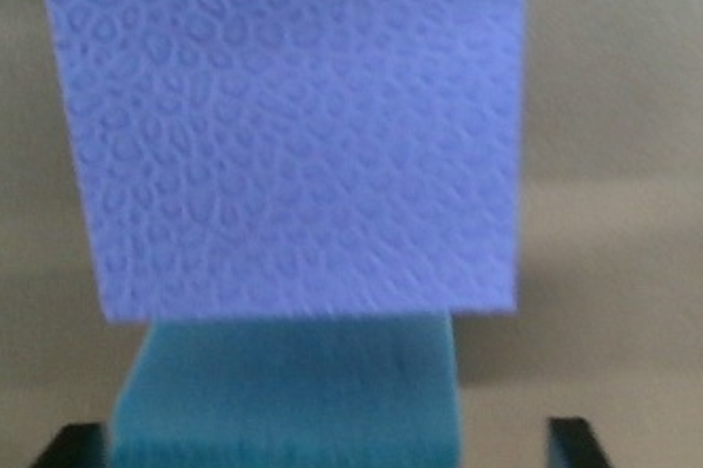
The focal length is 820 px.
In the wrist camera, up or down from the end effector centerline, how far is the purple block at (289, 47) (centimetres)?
7.9 cm up.
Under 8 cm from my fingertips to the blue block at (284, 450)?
Yep.
